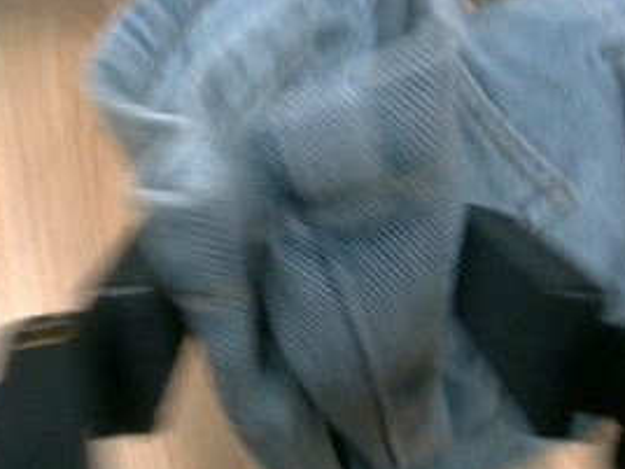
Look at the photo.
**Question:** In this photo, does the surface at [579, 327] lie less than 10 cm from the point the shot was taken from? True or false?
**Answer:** true

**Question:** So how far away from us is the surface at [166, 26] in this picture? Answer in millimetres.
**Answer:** Roughly 96 mm.

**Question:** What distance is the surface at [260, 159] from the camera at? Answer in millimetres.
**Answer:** Depth: 77 mm.

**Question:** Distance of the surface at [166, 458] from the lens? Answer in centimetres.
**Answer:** Depth: 15.7 cm.

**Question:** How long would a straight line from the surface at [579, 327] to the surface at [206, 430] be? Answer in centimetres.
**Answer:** Approximately 12.5 cm.

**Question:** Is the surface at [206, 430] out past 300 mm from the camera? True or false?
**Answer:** false

